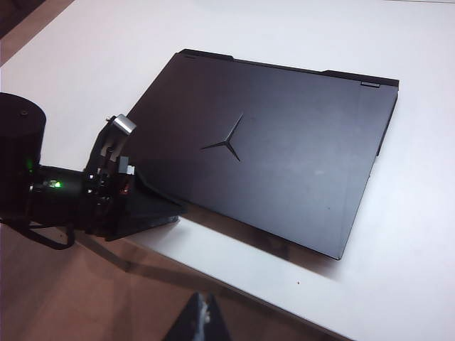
the laptop distance (gripper tips): 0.330 metres
